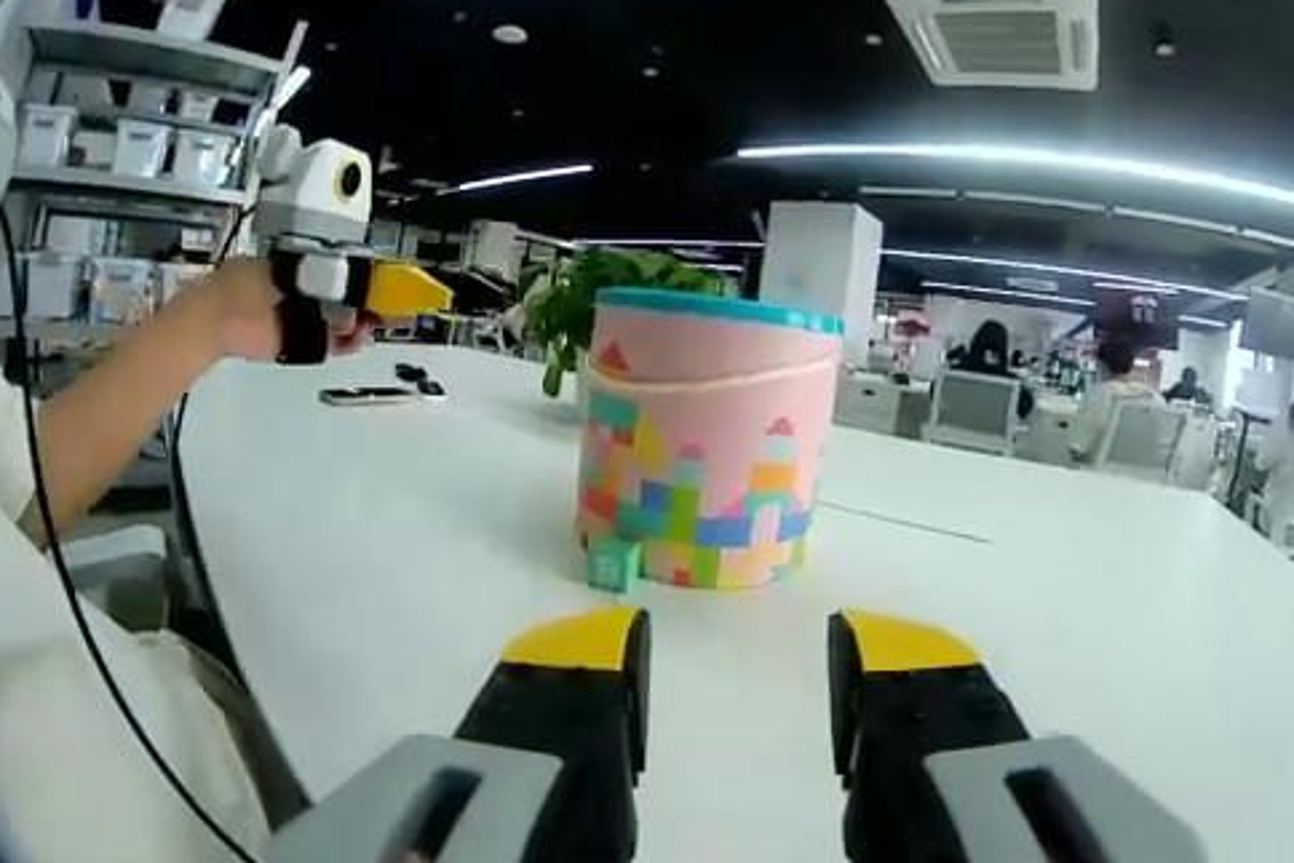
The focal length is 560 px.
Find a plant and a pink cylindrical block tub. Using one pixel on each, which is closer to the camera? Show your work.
Plant: pixel (557, 295), depth ≈ 84.2 cm
Pink cylindrical block tub: pixel (707, 388), depth ≈ 36.4 cm
Depths: 36.4 < 84.2
Answer: pink cylindrical block tub
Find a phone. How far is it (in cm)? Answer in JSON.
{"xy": [343, 396], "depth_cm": 75.0}
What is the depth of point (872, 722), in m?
0.068
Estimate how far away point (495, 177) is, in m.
5.239
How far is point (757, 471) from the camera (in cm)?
37.6
